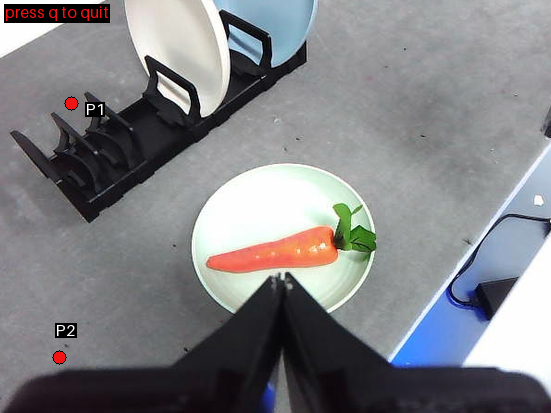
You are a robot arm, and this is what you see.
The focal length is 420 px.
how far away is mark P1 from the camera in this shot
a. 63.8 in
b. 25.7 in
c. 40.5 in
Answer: b.
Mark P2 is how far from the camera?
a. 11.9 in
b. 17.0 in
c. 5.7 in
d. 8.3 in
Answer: b.
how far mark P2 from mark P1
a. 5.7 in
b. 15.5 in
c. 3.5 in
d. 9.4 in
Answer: b.
